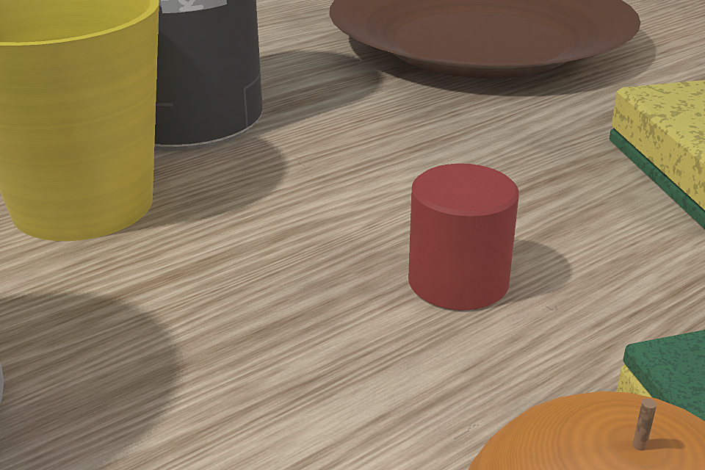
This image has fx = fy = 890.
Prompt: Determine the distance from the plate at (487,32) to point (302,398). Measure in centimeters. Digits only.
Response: 32.8

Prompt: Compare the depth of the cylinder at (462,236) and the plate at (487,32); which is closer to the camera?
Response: cylinder

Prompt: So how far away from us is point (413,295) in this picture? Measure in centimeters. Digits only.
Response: 30.5

